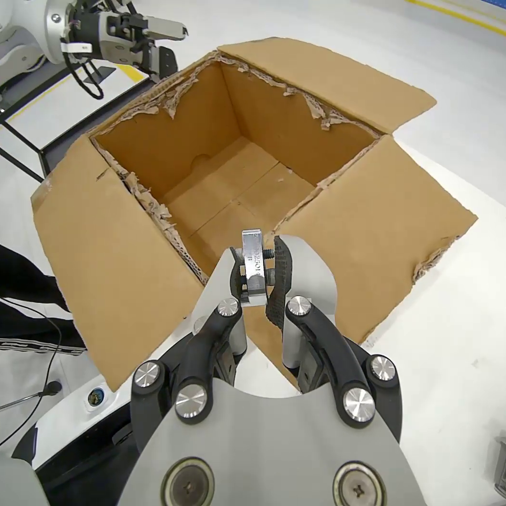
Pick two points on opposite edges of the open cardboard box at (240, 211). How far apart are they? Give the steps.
Real span ≈ 37.1 cm
Edges: (57, 277), (405, 153)
Span in the image = sqrt((405 - 57)^2 + (277 - 153)^2) = 369 px
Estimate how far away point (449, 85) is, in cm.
146.0
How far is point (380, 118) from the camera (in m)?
0.25
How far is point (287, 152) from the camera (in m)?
0.40
